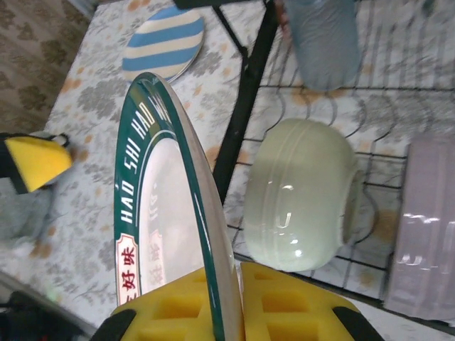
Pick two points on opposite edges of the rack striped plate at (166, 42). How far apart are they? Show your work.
Physical size ≈ 20.0 cm
Edges: (129, 81), (198, 12)
Apparent size = √((198 - 129)² + (81 - 12)²) = 98 px
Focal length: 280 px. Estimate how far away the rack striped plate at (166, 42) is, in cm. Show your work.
Depth = focal length × physical size / apparent size = 280 × 20.0 / 98 = 57.1 cm
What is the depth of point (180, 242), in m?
0.173
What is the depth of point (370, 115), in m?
0.369
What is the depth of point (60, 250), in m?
0.531
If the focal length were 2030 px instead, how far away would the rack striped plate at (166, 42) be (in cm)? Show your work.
Depth = focal length × physical size / apparent size = 2030 × 20.0 / 98 = 414.3 cm
